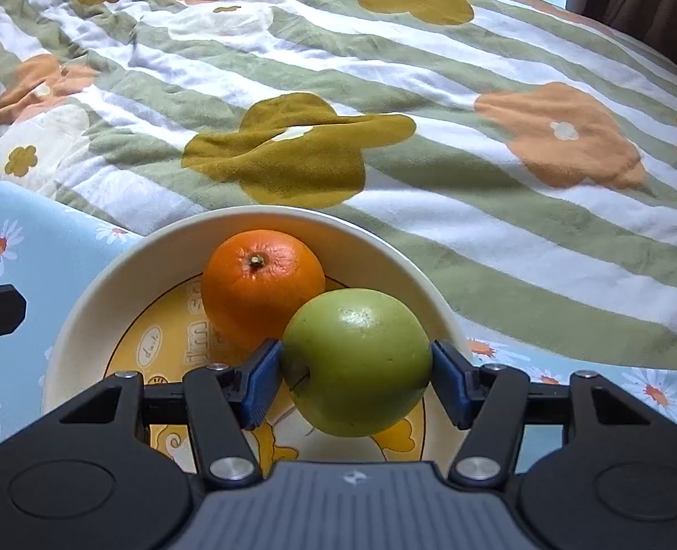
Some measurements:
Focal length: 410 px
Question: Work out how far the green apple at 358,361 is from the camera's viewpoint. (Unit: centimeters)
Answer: 12.1 cm.

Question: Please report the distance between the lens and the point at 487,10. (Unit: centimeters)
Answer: 72.2 cm.

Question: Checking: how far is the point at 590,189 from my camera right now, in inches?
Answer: 19.5 in.

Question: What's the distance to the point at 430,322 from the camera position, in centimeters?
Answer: 18.4 cm.

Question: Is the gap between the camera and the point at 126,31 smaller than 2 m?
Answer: Yes.

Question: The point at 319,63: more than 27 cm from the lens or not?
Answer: Yes.

